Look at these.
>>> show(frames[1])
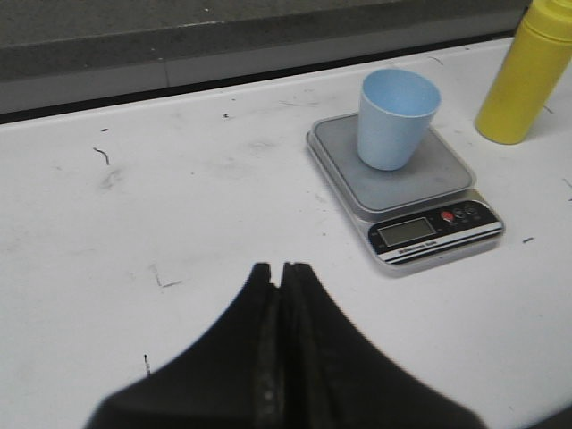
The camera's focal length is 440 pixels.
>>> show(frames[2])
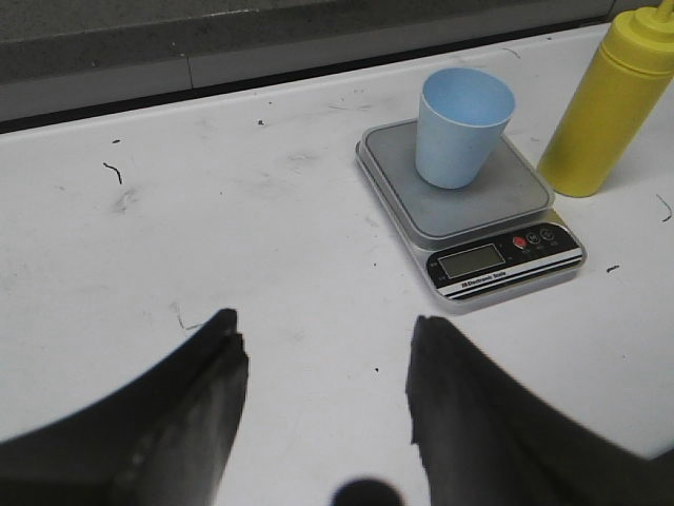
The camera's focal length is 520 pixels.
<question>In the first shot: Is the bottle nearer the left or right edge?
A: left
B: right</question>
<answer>B</answer>
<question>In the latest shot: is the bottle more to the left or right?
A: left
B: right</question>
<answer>B</answer>
